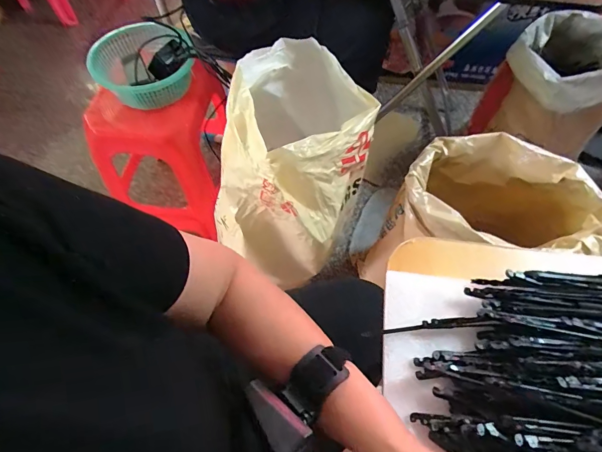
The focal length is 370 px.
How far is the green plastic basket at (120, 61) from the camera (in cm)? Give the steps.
Edges: (86, 63), (194, 63)
Physical size ≈ 26.4 cm
Apparent size = 194 − 86 = 108 px
Distance from the camera = focal length × physical size / apparent size = 370 × 26.4 / 108 = 90.4 cm
